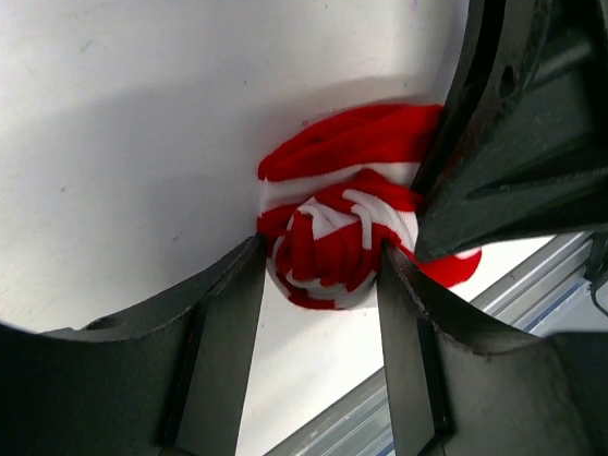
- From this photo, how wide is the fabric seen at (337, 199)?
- 5.5 cm
